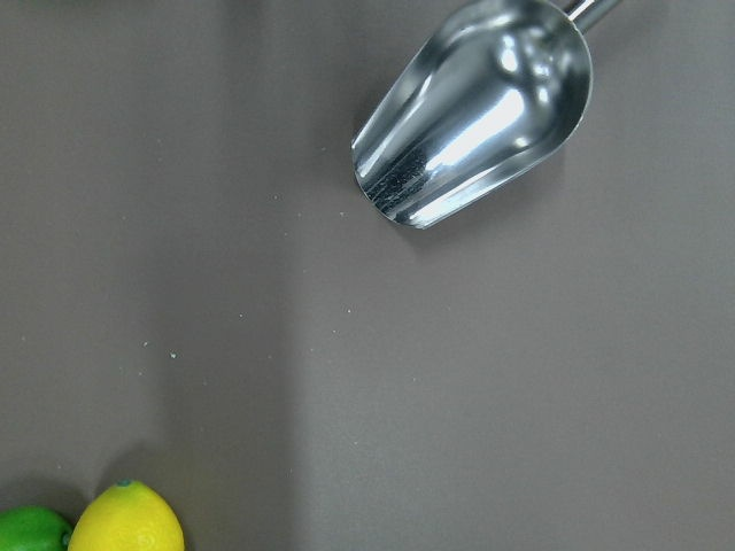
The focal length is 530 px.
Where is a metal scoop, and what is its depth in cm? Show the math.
Pixel: (490, 96)
Edges: (427, 41), (551, 152)
Size in the image = √((551 − 427)² + (152 − 41)²) = 166 px
Actual size ≈ 9.6 cm
Depth = focal length × actual size / size in the image = 530 × 9.6 / 166 = 30.7 cm
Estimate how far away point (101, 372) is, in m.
0.347
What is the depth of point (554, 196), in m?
0.340
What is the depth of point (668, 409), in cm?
34.5
